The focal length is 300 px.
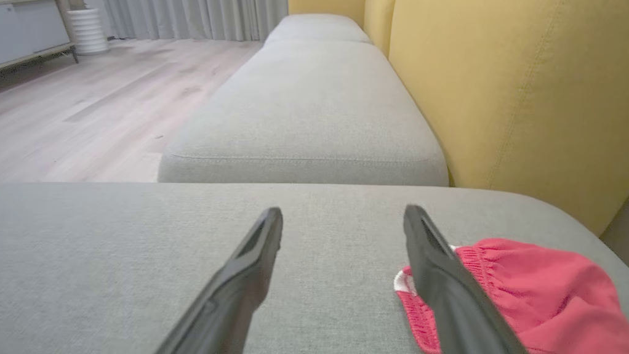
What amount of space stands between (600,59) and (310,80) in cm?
60.2

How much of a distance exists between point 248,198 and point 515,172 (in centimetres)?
43.6

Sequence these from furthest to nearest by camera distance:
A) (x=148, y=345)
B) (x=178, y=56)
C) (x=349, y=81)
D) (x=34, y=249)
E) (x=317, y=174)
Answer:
1. (x=178, y=56)
2. (x=349, y=81)
3. (x=317, y=174)
4. (x=34, y=249)
5. (x=148, y=345)

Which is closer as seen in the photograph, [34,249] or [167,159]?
[34,249]

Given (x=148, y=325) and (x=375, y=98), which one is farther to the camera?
(x=375, y=98)

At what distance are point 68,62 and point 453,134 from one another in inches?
127.12

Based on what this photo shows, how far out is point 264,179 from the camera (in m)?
0.55

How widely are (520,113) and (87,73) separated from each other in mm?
2847

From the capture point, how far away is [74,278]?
0.27 meters

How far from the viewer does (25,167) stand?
121.4 centimetres

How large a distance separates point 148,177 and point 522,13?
46.14 inches

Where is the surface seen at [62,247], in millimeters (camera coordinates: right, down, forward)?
(-244, 68, 302)

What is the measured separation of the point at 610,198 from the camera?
49.4 cm

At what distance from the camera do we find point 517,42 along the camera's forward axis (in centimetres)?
42.8

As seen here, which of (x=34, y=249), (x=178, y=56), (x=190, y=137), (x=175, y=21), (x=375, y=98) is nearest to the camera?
(x=34, y=249)

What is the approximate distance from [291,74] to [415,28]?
0.44 m

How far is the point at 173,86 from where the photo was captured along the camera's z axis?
6.723ft

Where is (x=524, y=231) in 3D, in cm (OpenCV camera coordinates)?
(24.0, 6.3, 32.5)

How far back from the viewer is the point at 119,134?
143.9 centimetres

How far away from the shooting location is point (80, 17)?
268.4cm

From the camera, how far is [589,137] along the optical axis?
436 millimetres

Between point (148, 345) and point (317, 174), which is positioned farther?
point (317, 174)

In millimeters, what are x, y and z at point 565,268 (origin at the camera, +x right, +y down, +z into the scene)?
(201, 73, 221)
